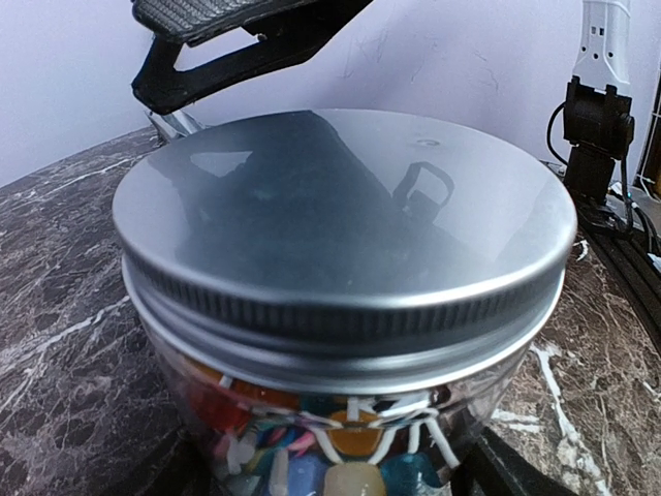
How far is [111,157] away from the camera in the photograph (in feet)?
1.44

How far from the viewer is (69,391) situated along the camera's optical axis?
0.12 metres

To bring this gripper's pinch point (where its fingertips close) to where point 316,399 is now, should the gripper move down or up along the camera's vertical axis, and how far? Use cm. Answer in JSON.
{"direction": "up", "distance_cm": 3.3}

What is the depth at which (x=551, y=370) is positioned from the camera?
0.15m

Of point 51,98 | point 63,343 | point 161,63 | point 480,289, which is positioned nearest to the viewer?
point 480,289

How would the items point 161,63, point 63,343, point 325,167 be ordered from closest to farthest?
point 325,167 → point 161,63 → point 63,343

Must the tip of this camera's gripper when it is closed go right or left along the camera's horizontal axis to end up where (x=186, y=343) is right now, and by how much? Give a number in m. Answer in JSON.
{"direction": "left", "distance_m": 0.023}

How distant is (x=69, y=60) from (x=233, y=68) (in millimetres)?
553

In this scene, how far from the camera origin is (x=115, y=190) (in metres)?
0.33

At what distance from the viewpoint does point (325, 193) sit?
0.201 ft

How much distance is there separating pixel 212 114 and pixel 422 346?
0.75 meters

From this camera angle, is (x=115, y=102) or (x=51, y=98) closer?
(x=51, y=98)

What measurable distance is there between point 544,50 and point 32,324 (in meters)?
0.74

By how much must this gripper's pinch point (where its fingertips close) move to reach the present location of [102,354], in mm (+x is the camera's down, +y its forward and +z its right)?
(-3, 53, -109)

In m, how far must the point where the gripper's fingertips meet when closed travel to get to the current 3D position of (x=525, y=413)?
0.10

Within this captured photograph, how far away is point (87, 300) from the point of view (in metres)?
0.18

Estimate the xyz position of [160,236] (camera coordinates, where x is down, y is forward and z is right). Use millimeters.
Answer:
(-2, 49, -24)

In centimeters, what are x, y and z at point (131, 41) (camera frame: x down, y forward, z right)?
(-41.1, 54.9, -37.6)

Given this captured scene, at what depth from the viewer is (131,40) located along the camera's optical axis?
54.6cm

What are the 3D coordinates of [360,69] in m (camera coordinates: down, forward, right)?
(-0.320, 0.574, 0.070)

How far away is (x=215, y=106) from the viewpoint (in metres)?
0.68

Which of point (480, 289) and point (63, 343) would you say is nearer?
point (480, 289)

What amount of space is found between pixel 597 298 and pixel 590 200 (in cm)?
20.5

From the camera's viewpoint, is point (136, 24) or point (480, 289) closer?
point (480, 289)

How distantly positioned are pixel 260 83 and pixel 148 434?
65.3cm

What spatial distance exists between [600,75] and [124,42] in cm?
76.2

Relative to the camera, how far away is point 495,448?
2.62 inches
